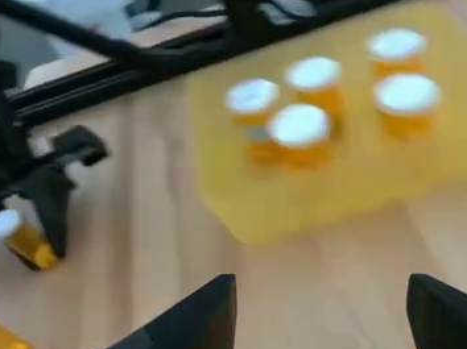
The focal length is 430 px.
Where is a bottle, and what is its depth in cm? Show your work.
Position in the image: (405, 91)
Opposite edges: (376, 106), (437, 106)
Span in pixels = 437 - 376 = 61 px
Real span ~ 4.5 cm
Distance = focal length * real span / span in pixels = 430 * 4.5 / 61 = 31.7 cm
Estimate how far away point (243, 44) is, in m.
0.560
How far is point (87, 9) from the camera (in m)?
1.887
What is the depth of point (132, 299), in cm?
35.1
